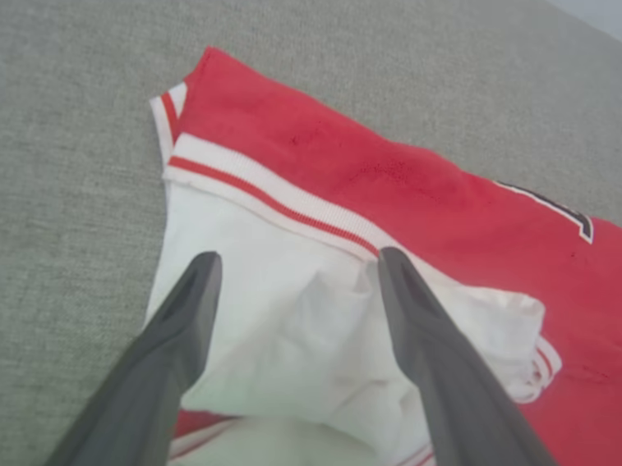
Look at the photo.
- How far off is the fabric ridge near (298, 258) from whoever took this picture (centimetres)?
- 14.7 cm.
- does the spot at (185, 37) sit closer to the lens than the spot at (509, 181) does
(yes/no)
- Yes.
- Can you see whether the spot at (352, 49) or the spot at (238, 423) is farther from the camera?
- The spot at (352, 49).
- Who is nearer to the camera, the spot at (244, 226) or the spot at (549, 148)?
- The spot at (244, 226).
- distance from camera to the spot at (360, 230) (centimetres)?
- 16.2 cm.
